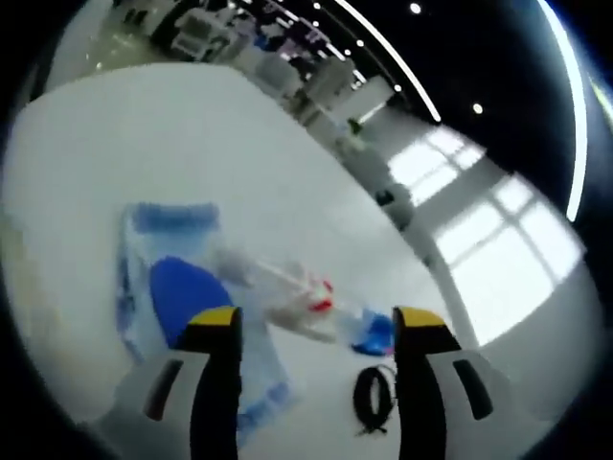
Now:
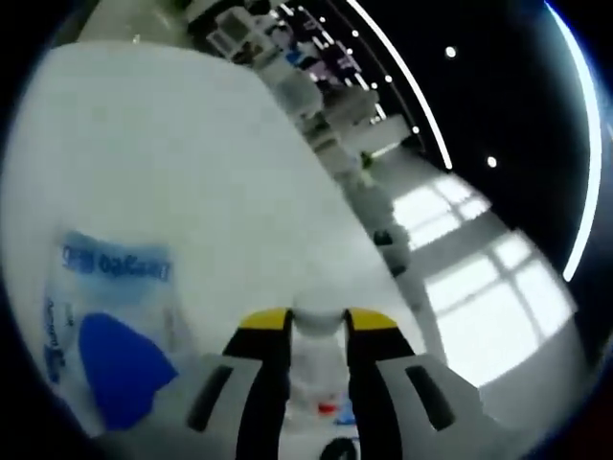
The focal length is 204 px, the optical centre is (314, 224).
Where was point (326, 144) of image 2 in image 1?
[312, 117]
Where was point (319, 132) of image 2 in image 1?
[304, 108]
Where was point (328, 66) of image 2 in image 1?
[297, 43]
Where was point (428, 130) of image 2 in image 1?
[410, 87]
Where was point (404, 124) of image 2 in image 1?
[386, 84]
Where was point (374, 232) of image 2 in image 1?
[376, 193]
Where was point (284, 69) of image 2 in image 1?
[256, 55]
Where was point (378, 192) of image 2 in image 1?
[372, 153]
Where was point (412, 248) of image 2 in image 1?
[415, 204]
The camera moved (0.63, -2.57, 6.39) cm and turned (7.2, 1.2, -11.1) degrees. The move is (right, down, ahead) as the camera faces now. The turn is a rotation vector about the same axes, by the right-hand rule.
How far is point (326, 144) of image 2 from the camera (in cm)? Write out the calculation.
Match in image 1: (312, 117)
Lens distortion: too large to triangulate
Depth by eye ≈ 269.5 cm
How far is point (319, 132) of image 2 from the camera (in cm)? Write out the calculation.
Match in image 1: (304, 108)
Lens distortion: too large to triangulate
Depth by eye ≈ 240.5 cm
